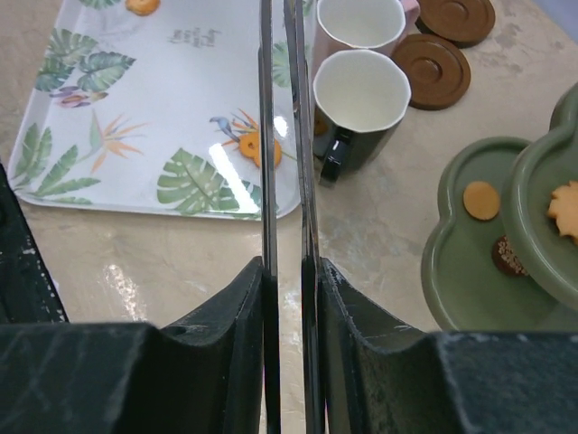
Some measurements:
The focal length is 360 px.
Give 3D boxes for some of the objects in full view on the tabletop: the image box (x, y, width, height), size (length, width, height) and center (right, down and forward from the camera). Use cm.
- black mug: [313, 50, 98, 135], [11.2, 8.1, 11.1], [6.1, -7.5, 34.6] cm

